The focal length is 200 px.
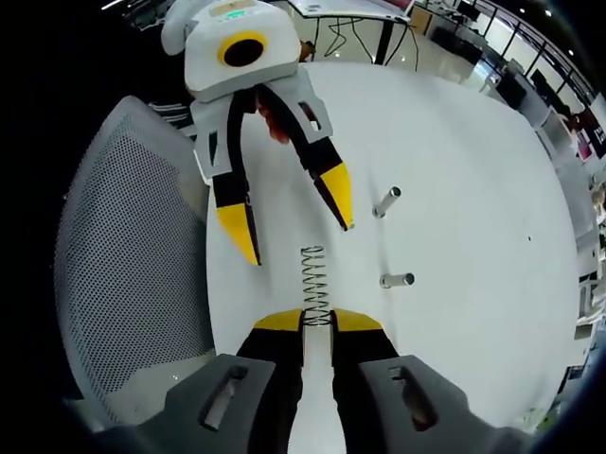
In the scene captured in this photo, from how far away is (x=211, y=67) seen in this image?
75 millimetres

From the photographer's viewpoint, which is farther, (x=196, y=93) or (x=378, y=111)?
(x=378, y=111)

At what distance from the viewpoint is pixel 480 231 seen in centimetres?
22.9

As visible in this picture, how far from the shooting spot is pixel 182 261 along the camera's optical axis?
212mm

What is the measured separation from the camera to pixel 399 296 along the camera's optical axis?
0.205m

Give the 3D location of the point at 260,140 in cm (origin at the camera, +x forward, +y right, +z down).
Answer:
(27.6, -7.3, -12.6)

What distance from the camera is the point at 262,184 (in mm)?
251

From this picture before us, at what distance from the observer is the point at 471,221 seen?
0.234 m

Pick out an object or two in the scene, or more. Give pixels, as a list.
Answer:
- thin wire spring (312, 274)

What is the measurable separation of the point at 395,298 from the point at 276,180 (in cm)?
20.6

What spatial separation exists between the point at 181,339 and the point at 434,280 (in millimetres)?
319

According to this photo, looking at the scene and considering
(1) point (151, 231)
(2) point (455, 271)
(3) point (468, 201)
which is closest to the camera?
(1) point (151, 231)

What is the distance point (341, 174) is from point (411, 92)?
1.239 feet

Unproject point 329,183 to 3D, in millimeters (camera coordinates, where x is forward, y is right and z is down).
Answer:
(137, 14, -29)

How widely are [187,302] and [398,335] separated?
25.7cm

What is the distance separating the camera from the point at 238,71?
87mm

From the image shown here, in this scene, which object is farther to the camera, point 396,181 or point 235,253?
point 396,181

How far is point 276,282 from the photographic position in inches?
8.36
